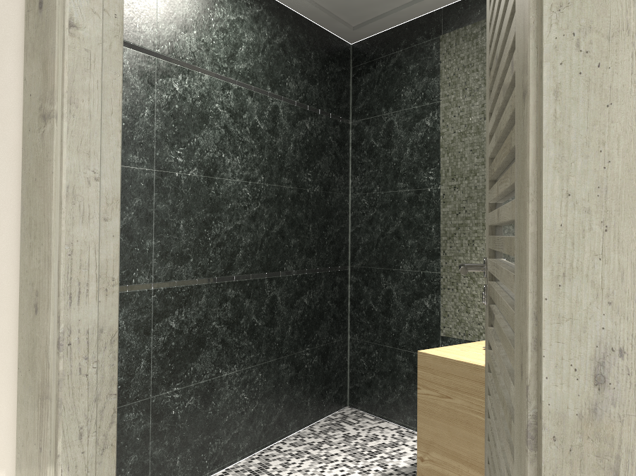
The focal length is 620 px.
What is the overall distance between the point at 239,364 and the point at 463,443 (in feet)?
4.72

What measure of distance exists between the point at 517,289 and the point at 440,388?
2.11 m

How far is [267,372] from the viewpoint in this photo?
3.93m

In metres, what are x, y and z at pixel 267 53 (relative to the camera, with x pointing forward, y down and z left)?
(3.89, -1.14, 0.30)

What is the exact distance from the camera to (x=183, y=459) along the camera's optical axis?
11.0 ft

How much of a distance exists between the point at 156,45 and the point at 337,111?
5.69ft

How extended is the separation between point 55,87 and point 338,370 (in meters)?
3.52

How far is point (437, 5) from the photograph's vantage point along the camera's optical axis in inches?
152

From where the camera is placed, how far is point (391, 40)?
171 inches

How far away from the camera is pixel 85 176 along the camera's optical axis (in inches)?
60.0

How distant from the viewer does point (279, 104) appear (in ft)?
13.1

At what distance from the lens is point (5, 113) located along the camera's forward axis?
1.69 meters

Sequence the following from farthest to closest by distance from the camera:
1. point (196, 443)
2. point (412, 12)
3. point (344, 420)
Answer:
point (344, 420)
point (412, 12)
point (196, 443)

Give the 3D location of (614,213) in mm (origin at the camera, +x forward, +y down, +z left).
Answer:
(663, -28, -337)

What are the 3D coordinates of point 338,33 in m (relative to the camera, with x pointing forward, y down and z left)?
(4.54, -1.51, -0.15)

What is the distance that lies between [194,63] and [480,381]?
2178mm

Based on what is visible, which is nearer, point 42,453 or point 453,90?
point 42,453

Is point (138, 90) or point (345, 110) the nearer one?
point (138, 90)

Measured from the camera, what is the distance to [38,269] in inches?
60.6

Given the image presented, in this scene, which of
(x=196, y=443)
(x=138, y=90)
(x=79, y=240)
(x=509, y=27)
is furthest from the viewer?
(x=196, y=443)

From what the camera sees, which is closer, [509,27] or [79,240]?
[509,27]

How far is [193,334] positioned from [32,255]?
189 centimetres

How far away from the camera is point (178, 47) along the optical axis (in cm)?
327
